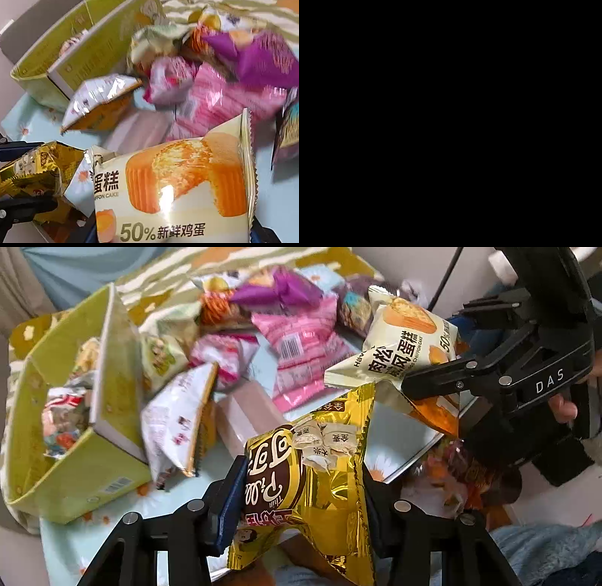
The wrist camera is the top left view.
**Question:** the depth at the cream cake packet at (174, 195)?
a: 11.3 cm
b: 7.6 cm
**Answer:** b

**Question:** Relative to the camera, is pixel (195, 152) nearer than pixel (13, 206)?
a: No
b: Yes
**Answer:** b

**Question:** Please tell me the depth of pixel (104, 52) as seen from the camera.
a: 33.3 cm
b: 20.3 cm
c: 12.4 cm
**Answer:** a

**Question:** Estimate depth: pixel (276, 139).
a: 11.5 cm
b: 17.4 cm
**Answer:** b

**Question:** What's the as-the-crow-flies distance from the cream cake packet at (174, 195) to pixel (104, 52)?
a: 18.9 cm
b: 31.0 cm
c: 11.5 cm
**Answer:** b

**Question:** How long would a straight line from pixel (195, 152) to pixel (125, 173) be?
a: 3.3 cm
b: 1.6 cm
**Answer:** a

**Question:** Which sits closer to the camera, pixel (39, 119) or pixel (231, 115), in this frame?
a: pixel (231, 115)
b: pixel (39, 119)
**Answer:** a

